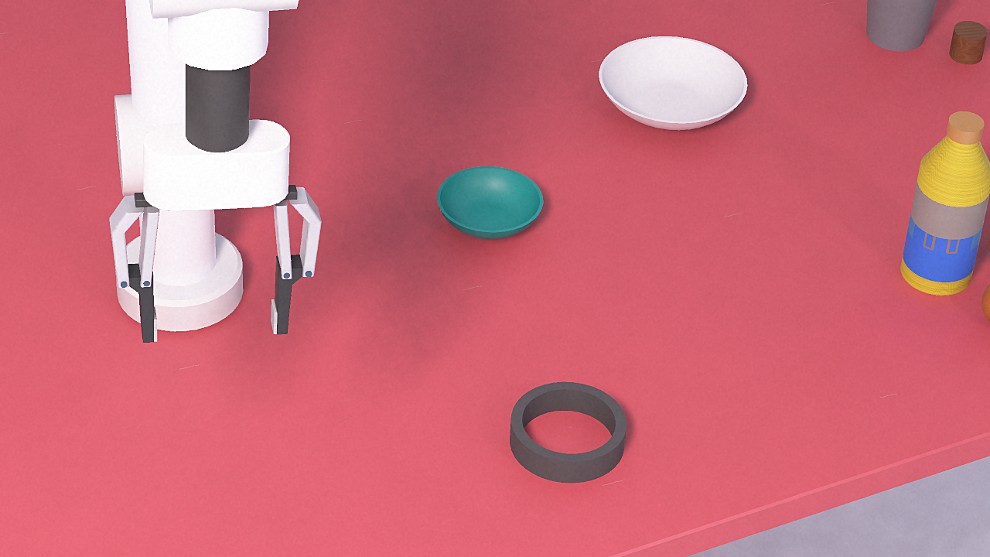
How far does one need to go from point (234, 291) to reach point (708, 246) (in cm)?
42.9

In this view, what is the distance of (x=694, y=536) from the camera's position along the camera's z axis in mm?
2009

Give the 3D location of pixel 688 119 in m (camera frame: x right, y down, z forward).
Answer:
(0.184, -0.151, 2.414)

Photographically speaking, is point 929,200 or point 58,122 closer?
point 929,200

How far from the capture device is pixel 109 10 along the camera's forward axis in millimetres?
2518

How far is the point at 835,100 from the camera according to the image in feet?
8.057

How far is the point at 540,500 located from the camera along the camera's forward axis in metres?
2.022

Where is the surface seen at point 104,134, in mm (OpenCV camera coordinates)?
(-363, -133, 2362)

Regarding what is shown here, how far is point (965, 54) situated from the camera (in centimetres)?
250.4

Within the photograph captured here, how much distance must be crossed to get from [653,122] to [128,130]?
0.549 meters

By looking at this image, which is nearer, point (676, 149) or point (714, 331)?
point (714, 331)

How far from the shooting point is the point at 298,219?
2.280 meters

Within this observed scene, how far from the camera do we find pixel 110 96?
240.9 centimetres

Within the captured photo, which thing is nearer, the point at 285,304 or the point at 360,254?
the point at 285,304

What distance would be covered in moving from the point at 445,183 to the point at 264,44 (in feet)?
2.281

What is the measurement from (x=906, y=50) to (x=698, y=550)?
71.3 centimetres

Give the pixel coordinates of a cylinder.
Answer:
(967,42)

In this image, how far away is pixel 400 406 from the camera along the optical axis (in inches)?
82.62
